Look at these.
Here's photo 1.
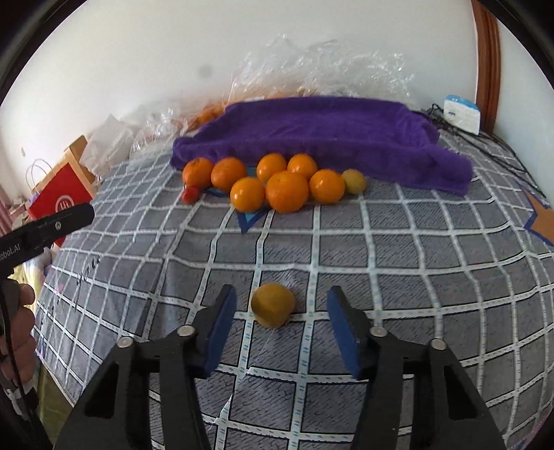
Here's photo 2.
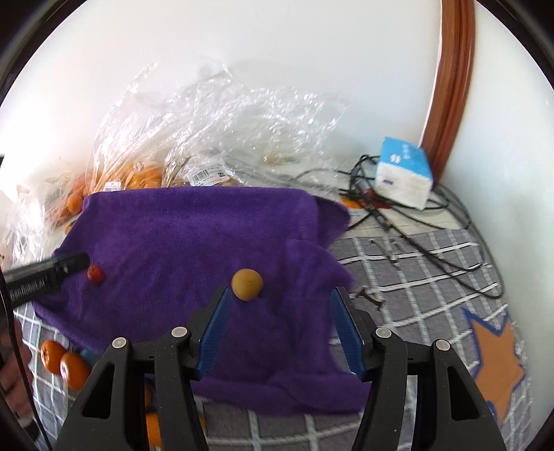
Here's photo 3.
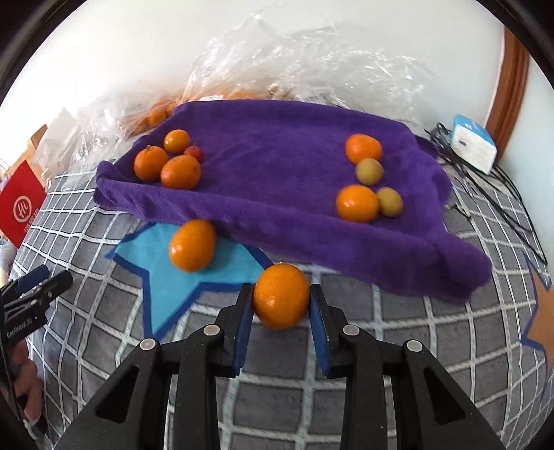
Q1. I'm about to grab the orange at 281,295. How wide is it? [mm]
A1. 29 mm

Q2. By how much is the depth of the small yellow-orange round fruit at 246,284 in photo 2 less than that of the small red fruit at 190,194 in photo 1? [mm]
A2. 50 mm

